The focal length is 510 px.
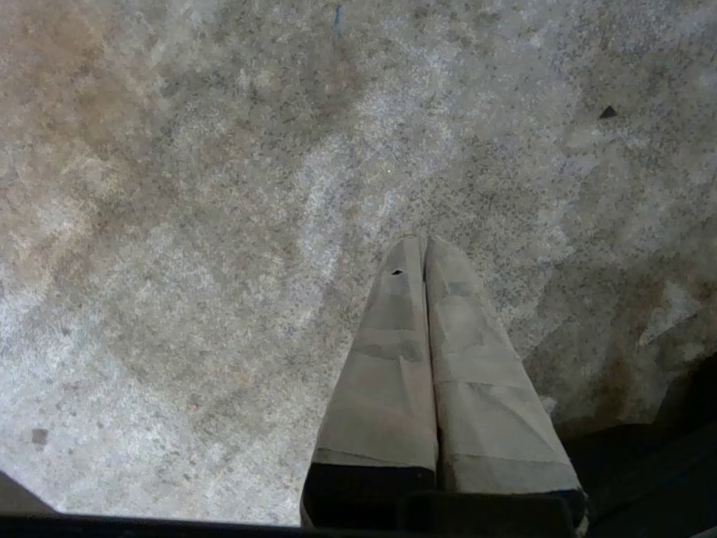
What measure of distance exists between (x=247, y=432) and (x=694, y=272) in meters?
0.478

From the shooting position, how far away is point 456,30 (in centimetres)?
43.2

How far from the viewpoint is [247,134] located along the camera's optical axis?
468mm

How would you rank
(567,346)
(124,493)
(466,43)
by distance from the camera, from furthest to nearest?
(124,493), (567,346), (466,43)

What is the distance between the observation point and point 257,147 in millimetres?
470

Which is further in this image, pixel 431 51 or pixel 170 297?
pixel 170 297

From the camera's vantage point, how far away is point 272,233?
1.602ft

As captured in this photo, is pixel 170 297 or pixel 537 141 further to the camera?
pixel 170 297

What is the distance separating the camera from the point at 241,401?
53.6 centimetres

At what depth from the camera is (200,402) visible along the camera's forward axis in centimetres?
54.0

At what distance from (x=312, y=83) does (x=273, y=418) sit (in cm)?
34.0

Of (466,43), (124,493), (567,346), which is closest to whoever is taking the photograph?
(466,43)

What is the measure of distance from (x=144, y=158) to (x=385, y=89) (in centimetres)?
23.4

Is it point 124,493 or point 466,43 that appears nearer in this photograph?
point 466,43

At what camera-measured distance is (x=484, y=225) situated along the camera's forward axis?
0.470m

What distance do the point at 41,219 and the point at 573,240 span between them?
0.516 meters

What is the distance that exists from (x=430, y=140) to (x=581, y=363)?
26.6cm

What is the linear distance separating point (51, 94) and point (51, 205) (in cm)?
10.4

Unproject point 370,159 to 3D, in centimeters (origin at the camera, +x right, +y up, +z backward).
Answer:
(1.1, 10.0, -46.4)

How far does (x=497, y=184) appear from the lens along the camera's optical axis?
0.459m

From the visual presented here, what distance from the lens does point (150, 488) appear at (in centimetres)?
57.3

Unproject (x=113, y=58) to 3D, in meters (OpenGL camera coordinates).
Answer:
(-0.221, 0.190, -0.462)

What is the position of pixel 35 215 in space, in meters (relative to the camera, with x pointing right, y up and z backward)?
(-0.319, 0.053, -0.504)
